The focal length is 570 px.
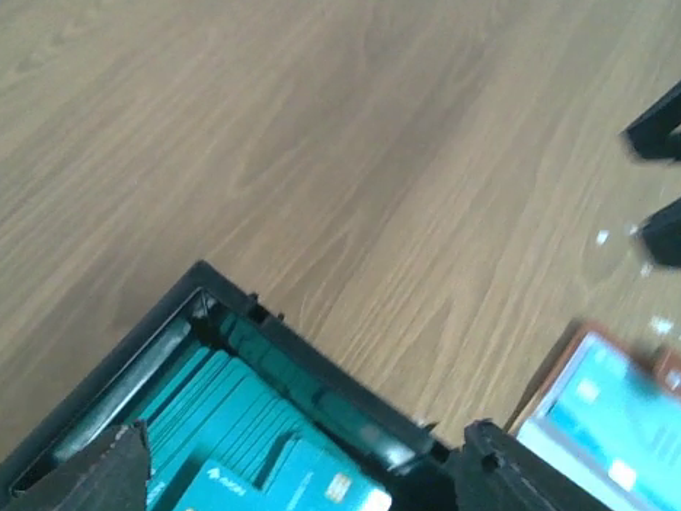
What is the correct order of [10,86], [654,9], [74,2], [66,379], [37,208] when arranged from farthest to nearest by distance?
[654,9] > [74,2] > [10,86] > [37,208] > [66,379]

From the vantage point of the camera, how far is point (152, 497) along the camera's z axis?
251 mm

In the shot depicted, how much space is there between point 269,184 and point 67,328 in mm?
142

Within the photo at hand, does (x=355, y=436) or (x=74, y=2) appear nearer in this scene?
(x=355, y=436)

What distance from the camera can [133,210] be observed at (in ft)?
1.070

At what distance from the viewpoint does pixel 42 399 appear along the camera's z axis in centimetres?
27.5

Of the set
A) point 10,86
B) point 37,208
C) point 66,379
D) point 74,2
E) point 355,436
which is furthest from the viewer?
point 74,2

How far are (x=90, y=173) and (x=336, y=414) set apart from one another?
0.207 metres

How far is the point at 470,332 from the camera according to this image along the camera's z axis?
1.080ft

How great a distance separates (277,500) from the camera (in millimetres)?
258

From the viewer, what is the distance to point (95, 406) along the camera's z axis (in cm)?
21.5

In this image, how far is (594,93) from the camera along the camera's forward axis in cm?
42.2

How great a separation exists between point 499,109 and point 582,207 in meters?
0.087

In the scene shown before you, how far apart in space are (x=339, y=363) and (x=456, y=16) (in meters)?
0.282

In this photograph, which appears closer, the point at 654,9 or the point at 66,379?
the point at 66,379

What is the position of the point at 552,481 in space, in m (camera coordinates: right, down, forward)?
(0.026, 0.028, 0.072)

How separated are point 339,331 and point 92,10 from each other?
28.2cm

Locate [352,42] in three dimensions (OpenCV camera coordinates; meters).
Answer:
(0.008, -0.151, 0.407)

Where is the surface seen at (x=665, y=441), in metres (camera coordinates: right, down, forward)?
(0.170, 0.098, 0.310)

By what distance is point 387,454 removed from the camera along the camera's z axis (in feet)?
0.795

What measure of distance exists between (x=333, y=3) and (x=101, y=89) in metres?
0.181

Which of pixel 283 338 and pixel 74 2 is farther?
pixel 74 2

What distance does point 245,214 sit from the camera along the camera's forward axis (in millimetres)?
337
